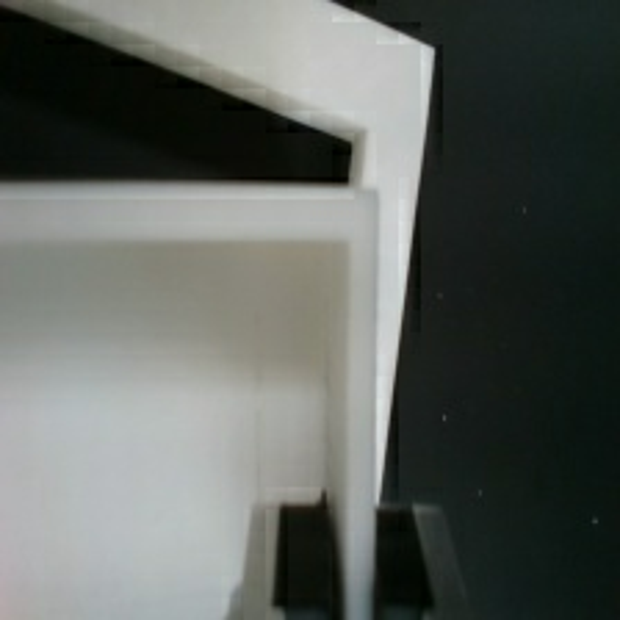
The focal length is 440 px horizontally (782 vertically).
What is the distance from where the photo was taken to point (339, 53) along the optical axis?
151 mm

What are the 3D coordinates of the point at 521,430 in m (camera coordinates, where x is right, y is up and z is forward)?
(0.093, -0.032, 0.196)

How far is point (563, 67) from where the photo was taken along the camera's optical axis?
0.616 ft

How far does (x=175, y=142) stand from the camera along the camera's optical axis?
174 millimetres

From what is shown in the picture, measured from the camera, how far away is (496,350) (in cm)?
19.3

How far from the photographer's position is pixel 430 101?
0.184m

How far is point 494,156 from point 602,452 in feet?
0.304

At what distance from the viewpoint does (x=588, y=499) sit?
0.201m

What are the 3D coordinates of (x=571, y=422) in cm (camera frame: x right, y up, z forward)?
(11.6, -3.0, 19.8)

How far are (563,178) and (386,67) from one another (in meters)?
0.093

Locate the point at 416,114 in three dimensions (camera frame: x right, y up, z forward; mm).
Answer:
(36, 38, 154)

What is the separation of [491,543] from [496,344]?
51mm

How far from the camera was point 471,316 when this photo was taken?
0.191 metres

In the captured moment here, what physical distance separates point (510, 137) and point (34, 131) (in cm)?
19.3

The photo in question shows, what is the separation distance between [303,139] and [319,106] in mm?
28

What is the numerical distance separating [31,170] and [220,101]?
2.90 inches

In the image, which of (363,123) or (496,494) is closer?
(363,123)

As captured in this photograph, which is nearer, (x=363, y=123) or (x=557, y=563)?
(x=363, y=123)

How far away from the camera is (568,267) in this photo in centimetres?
19.4

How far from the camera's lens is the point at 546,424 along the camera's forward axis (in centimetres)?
19.7

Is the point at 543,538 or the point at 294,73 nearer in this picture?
the point at 294,73
